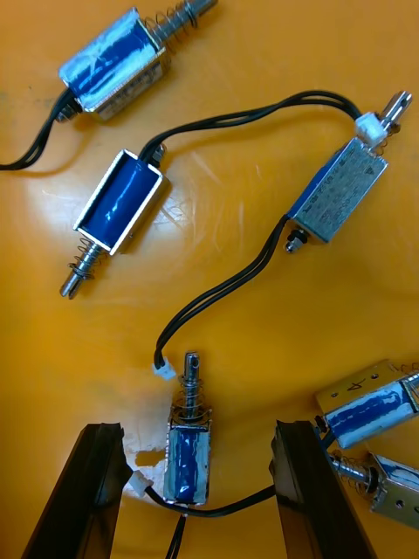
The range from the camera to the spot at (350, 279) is 11.9 centimetres.
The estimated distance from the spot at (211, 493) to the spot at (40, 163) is 13.9 centimetres.
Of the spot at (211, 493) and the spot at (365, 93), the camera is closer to the spot at (365, 93).
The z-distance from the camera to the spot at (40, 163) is 11.8 centimetres.
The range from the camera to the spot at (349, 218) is 11.6 centimetres.
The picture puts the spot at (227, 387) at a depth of 12.7 centimetres.
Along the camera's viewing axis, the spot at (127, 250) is 12.1 centimetres out.
